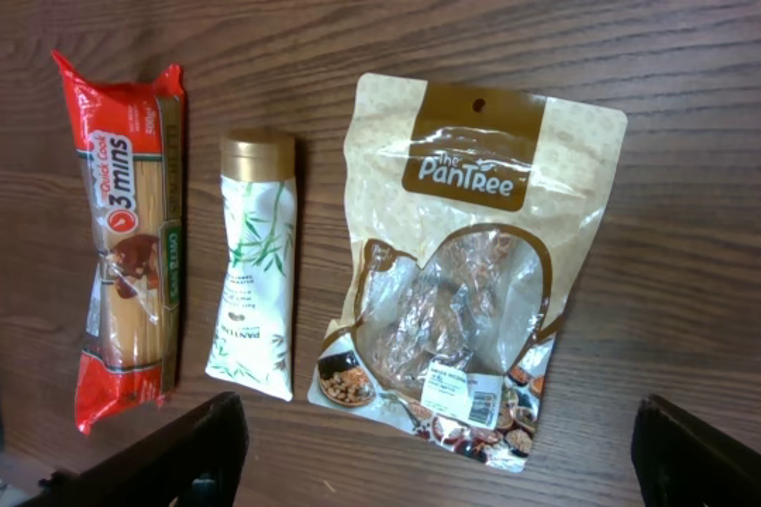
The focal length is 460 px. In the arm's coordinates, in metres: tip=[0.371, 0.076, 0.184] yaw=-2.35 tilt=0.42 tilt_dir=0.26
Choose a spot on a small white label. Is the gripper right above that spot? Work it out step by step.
Small white label: at (467, 387)
Where the gripper would land: (553, 249)
Error right in the image ≈ -0.046 m
Error up in the image ≈ -0.089 m
Image right, in the arm's axes = (cos(yaw), sin(yaw)) = (cos(-2.35), sin(-2.35)) = (-0.703, -0.711)
Image up, in the arm's axes = (-sin(yaw), cos(yaw)) = (0.711, -0.703)
Move = error right * image right + error up * image up = -0.046 * (-0.703, -0.711) + (-0.089) * (0.711, -0.703) = (-0.031, 0.095) m
New position = tip + move = (0.371, 0.076) + (-0.031, 0.095) = (0.340, 0.171) m
Distance to move = sqrt((-0.031)^2 + 0.095^2) = 0.100 m
Lined up (within 0.02 m)? 0.100 >= 0.02, so no
